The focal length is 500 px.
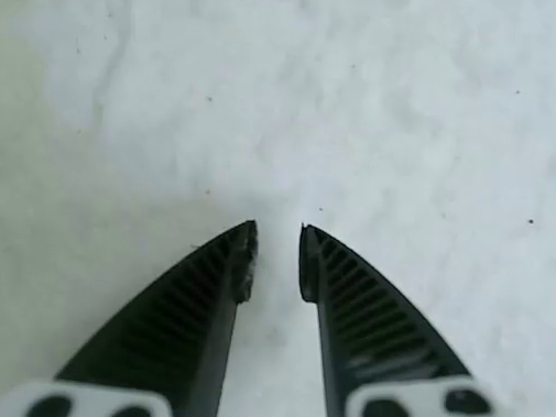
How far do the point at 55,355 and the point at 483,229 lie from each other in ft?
0.50

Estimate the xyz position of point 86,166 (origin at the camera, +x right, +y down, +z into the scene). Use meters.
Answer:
(-0.063, -0.014, 0.166)

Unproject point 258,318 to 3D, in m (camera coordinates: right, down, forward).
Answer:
(-0.007, 0.037, 0.168)

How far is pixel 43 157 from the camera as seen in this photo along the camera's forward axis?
16.4 cm

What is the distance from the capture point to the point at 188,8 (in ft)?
0.58

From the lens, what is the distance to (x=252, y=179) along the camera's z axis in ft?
0.57

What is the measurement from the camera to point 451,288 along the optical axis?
179 mm

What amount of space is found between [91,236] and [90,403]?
0.09 m

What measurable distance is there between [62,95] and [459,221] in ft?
0.48

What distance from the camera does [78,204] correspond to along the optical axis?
6.45 inches

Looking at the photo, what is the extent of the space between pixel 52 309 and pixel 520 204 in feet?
0.55

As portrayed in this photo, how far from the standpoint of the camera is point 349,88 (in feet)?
0.59

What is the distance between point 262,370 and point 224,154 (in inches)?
2.89

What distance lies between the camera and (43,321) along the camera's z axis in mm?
158

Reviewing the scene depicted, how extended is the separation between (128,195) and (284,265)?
5.7 centimetres

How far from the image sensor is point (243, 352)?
16.6cm

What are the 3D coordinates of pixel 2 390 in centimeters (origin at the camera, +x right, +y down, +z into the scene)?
(-8.2, 5.4, 15.4)

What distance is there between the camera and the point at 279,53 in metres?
0.18
